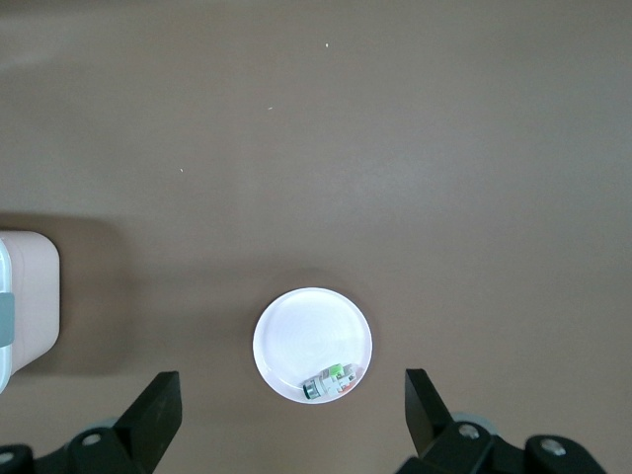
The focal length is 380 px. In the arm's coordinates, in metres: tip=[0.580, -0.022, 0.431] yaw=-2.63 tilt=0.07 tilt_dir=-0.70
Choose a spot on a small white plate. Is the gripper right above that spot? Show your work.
Small white plate: at (312, 330)
Where the gripper would land: (316, 263)
Offset right in the image ≈ -0.008 m
Offset up in the image ≈ -0.106 m
Image right, in the arm's axes = (cos(yaw), sin(yaw)) = (cos(-2.63), sin(-2.63)) = (-0.872, -0.490)
Image up, in the arm's axes = (-sin(yaw), cos(yaw)) = (0.490, -0.872)
Move = offset right × image right + offset up × image up = -0.008 × (-0.872, -0.490) + (-0.106) × (0.490, -0.872) = (-0.045, 0.096) m
Target = tip + move = (0.580, -0.022) + (-0.045, 0.096) = (0.535, 0.074) m
Length of the move = √((-0.045)² + 0.096²) = 0.106 m
Lined up (within 0.02 m)? 0.106 ≥ 0.02, so no
